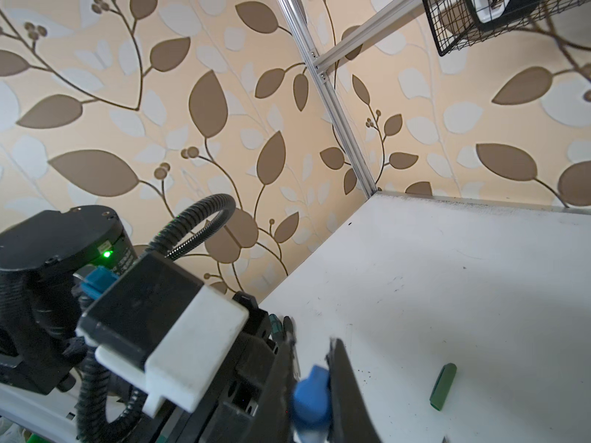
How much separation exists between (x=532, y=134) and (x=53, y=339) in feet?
2.174

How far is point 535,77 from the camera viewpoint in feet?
1.195

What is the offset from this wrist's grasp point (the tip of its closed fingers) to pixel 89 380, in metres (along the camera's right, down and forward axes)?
(-0.095, 0.018, 0.021)

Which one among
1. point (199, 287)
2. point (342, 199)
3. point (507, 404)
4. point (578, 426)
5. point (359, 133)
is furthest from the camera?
point (342, 199)

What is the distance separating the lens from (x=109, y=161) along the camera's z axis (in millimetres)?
584

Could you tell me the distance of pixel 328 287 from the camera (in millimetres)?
602

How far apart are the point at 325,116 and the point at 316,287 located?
19.91 inches

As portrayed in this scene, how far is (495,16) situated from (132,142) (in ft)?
2.261

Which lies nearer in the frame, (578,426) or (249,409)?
(249,409)

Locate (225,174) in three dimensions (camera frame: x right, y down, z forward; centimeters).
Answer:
(-19.0, -12.4, 69.3)

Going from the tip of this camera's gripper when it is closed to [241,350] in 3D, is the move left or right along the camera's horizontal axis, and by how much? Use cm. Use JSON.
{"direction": "left", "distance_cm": 3.6}

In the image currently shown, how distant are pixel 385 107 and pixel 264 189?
396mm

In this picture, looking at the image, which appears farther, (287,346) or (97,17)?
(97,17)

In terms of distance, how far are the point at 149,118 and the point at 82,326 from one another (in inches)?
25.29

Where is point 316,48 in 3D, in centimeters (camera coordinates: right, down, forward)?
(6.3, -47.4, 71.3)

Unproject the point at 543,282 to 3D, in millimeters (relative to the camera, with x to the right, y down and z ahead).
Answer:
(369, 85, 350)

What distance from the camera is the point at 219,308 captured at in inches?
3.73

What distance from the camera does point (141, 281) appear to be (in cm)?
9.2

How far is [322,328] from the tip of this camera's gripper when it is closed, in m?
0.454

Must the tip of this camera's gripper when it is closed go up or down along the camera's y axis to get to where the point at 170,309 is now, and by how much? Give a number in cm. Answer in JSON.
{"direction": "up", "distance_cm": 1.9}

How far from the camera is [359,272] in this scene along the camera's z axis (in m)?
0.583

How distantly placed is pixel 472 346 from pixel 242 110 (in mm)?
692

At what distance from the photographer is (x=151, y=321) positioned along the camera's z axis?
0.284 feet

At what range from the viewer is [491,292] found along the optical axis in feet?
1.250

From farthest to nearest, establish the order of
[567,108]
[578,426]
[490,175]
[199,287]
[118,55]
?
[118,55]
[490,175]
[567,108]
[578,426]
[199,287]

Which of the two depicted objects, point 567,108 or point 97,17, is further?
point 97,17

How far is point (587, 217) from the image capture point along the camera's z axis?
1.257 ft
